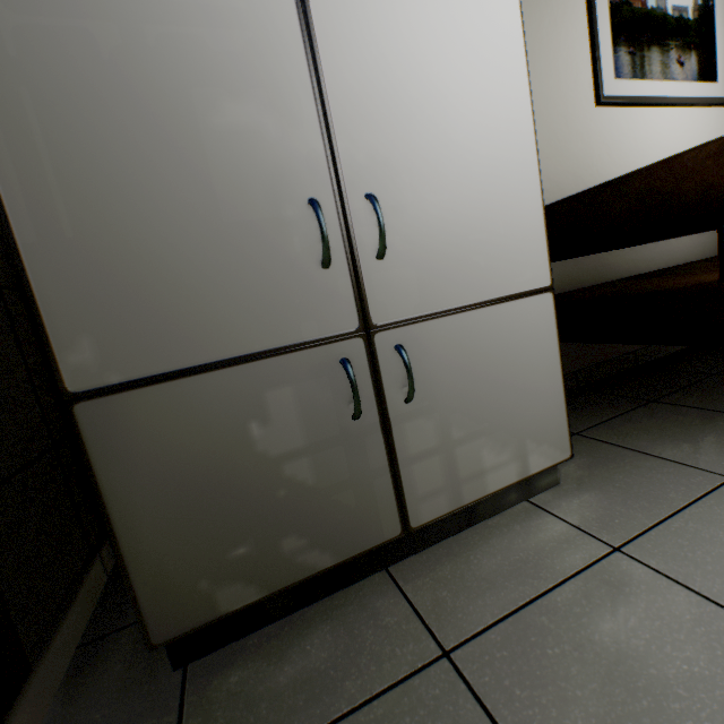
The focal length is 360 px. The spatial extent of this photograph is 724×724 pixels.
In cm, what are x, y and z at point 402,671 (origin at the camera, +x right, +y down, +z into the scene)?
(8, 60, 70)

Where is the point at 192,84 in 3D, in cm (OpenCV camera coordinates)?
(-32, -53, 69)

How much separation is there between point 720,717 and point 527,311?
833 mm

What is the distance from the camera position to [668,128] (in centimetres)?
219

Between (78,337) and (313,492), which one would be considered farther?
(313,492)

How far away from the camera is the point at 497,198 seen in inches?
37.9

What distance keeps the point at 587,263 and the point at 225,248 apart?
6.68 feet

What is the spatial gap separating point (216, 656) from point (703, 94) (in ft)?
12.1

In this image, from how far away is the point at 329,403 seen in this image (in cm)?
83

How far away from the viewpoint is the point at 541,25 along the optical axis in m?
1.79

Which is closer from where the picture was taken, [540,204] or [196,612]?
[196,612]

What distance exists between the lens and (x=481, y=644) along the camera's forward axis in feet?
2.36

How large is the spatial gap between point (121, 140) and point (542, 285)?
1044 millimetres

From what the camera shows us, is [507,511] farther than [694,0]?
No

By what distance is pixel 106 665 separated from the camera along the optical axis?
2.77 ft

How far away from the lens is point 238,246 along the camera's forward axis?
74 cm

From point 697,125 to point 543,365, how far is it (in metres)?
2.50

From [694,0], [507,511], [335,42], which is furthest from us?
[694,0]

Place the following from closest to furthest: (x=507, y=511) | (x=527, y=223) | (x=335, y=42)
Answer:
(x=335, y=42) → (x=527, y=223) → (x=507, y=511)

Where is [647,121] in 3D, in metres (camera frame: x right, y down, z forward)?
(1.67, -1.41, 2.12)

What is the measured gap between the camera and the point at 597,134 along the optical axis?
6.50ft

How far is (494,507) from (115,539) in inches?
38.2

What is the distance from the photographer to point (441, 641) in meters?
0.74
